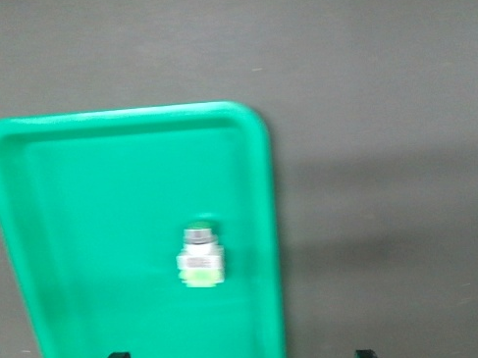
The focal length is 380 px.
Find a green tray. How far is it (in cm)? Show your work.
Position in the image: (96, 191)
Edge pixels: (15, 271), (277, 251)
Apparent span = sqrt((277 - 15)^2 + (271 - 251)^2) = 263 px
Actual span ≈ 27.1 cm
Depth = focal length * actual span / apparent span = 380 * 27.1 / 263 = 39.2 cm
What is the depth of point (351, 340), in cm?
43.2
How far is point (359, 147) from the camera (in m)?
0.360
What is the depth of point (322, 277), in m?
0.406
